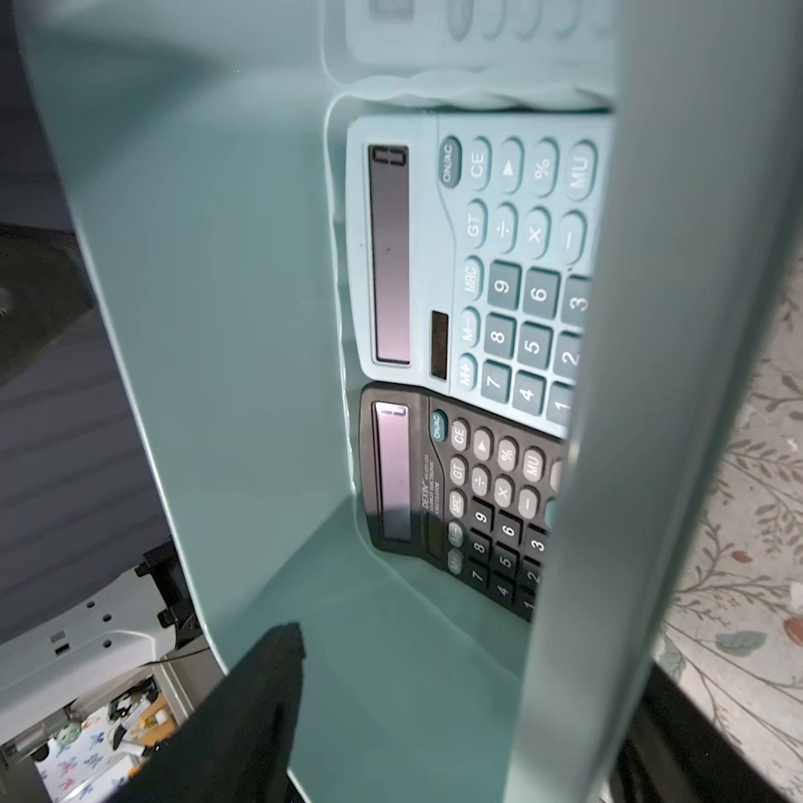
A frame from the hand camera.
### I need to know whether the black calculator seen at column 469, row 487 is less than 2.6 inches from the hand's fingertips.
no

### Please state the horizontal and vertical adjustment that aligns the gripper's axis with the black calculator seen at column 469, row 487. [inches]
right: 0.3 inches / down: 2.3 inches

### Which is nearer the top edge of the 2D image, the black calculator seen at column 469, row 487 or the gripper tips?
the black calculator seen at column 469, row 487

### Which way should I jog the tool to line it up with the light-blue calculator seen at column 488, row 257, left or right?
right

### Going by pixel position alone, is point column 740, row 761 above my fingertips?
no

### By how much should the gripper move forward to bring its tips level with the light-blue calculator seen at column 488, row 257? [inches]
5.2 inches

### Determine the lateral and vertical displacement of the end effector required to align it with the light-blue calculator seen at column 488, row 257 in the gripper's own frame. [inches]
right: 0.5 inches / up: 2.0 inches

